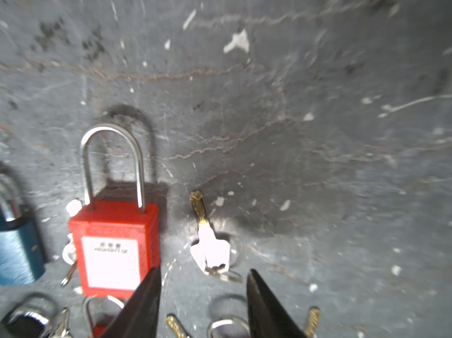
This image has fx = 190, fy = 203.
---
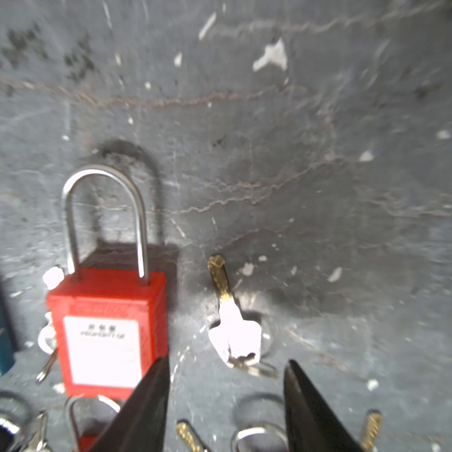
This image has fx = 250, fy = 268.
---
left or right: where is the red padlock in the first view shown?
Left
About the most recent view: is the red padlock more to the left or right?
Left
